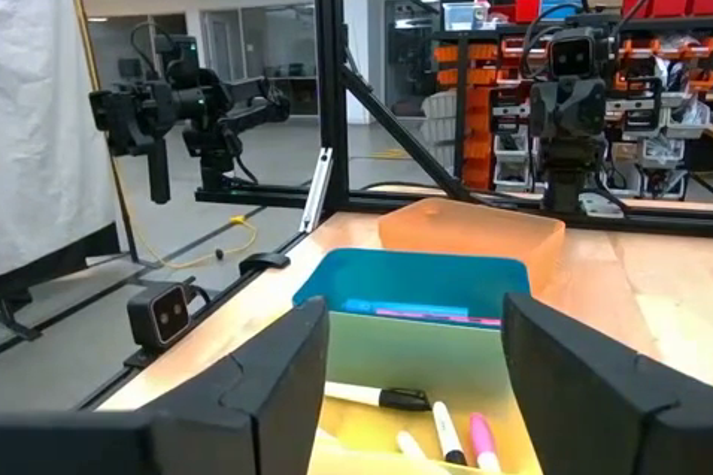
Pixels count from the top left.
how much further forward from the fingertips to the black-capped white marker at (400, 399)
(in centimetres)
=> 17.9 cm
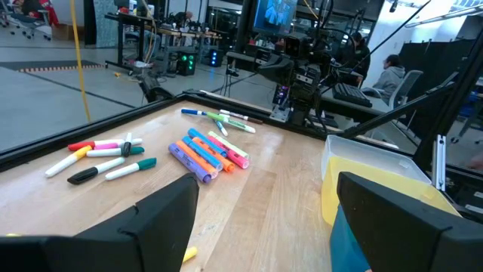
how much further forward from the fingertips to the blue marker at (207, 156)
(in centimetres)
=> 31.3 cm
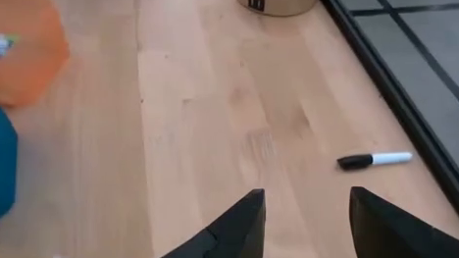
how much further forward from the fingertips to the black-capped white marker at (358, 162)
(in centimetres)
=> 21.9 cm
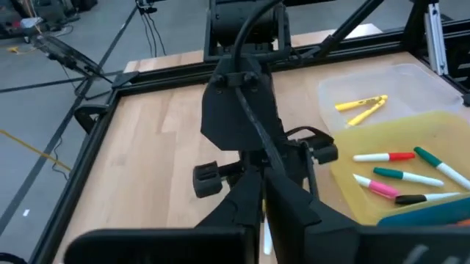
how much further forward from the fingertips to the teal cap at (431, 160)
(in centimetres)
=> 22.5 cm
